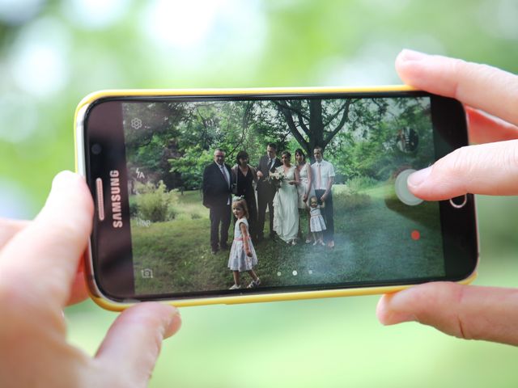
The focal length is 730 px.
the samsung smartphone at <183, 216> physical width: 78 mm.
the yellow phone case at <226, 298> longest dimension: 149 mm.
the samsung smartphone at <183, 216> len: 140 mm.
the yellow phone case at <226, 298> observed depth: 262 mm.
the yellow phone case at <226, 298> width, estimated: 82 mm.
